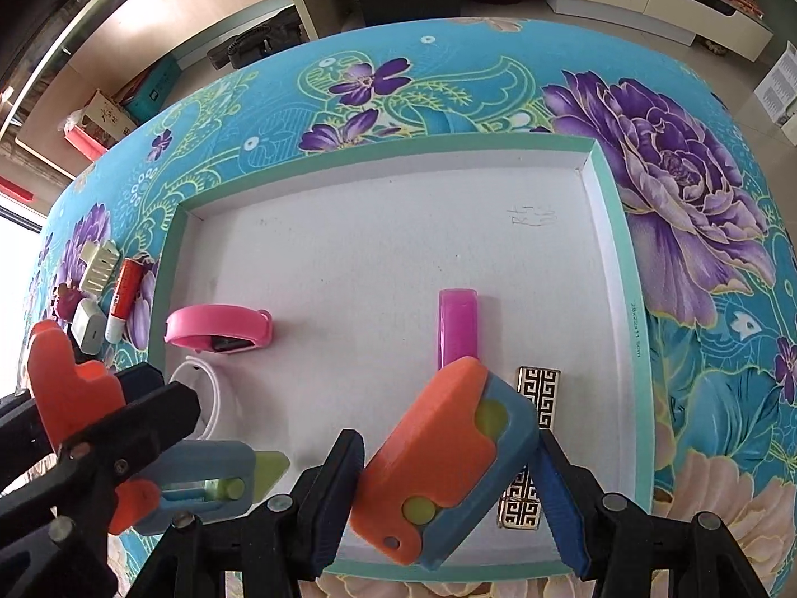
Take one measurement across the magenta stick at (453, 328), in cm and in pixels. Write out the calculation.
Actual span ≈ 2.0 cm
Edge pixels: (437, 328), (478, 328)
Span in the image = 478 - 437 = 41 px
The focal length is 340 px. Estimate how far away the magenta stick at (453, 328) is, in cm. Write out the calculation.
Distance = focal length × actual span / span in the image = 340 × 2.0 / 41 = 16.6 cm
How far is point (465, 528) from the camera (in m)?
0.10
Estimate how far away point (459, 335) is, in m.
0.17
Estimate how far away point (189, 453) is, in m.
0.10
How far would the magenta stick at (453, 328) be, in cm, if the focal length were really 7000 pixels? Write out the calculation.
Distance = focal length × actual span / span in the image = 7000 × 2.0 / 41 = 341.5 cm
